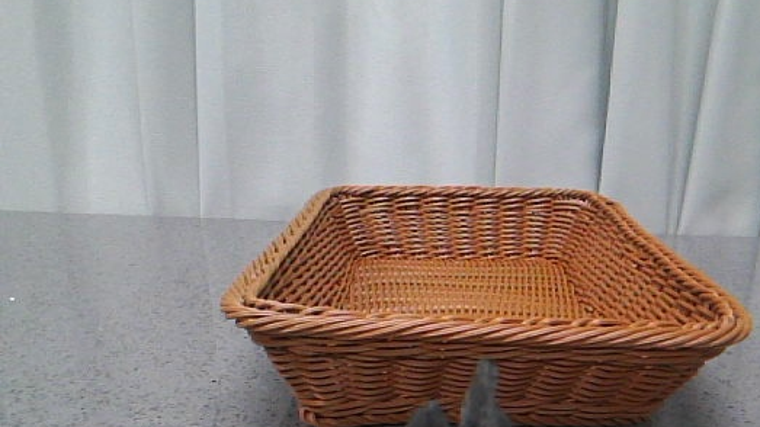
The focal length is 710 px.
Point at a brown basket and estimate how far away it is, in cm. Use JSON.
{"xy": [487, 331], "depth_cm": 29.9}
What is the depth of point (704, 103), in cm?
76.0
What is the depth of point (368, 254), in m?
0.610
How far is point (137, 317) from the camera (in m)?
0.488
